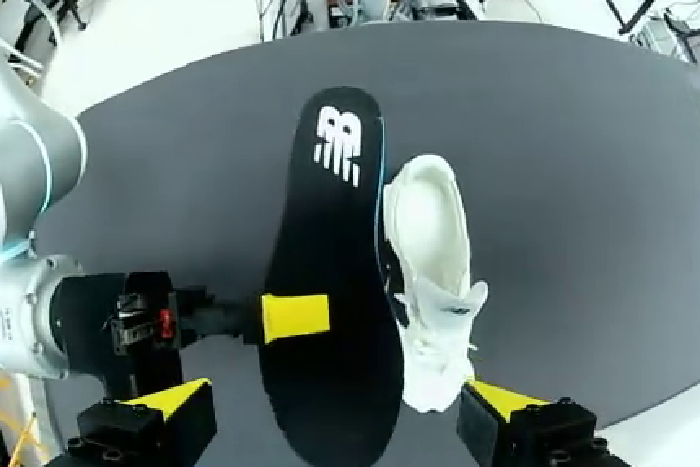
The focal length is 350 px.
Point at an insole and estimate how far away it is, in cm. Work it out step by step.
Position in the image: (332, 384)
Opposite edges: (266, 286), (381, 277)
Span in pixels = √((381 − 266)² + (286 − 277)²) = 115 px
Actual span ≈ 6.9 cm
Depth = focal length × actual span ÷ span in pixels = 350 × 6.9 ÷ 115 = 21.0 cm
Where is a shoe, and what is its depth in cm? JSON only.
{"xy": [427, 231], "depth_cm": 36.1}
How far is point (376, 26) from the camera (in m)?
0.459
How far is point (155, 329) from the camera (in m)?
0.168
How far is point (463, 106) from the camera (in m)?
0.432
